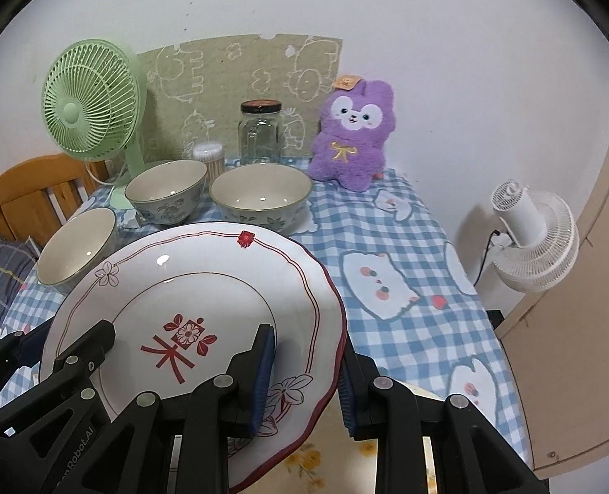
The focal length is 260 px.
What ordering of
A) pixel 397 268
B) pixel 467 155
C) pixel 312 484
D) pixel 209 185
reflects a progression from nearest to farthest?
pixel 312 484
pixel 397 268
pixel 209 185
pixel 467 155

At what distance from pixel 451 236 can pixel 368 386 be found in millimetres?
769

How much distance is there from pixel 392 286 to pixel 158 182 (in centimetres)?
37.3

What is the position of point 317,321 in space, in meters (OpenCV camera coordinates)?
(0.006, 0.033, 0.111)

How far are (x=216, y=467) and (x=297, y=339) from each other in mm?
77

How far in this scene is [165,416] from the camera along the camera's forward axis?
0.183 feet

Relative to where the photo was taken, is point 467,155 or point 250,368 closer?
point 250,368

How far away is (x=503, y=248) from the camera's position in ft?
1.652

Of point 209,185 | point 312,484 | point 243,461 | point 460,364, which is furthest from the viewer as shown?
point 209,185

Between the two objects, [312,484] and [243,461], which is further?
[312,484]

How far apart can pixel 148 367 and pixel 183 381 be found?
2.5cm

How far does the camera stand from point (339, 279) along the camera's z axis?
289 millimetres

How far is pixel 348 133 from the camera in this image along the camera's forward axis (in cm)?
40.2

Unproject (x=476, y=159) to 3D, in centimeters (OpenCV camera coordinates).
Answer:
(44.7, -23.8, 52.9)

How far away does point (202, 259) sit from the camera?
0.520ft

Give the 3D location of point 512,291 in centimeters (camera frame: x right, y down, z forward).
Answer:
(101.4, 18.7, 92.4)

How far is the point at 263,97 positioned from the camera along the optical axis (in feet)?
1.471

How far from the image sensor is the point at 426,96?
0.438 metres

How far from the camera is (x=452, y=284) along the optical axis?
0.297 metres

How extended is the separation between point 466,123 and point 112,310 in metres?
0.702

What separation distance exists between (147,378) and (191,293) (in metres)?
0.061

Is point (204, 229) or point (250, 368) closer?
point (250, 368)

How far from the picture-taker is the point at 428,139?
19.94 inches
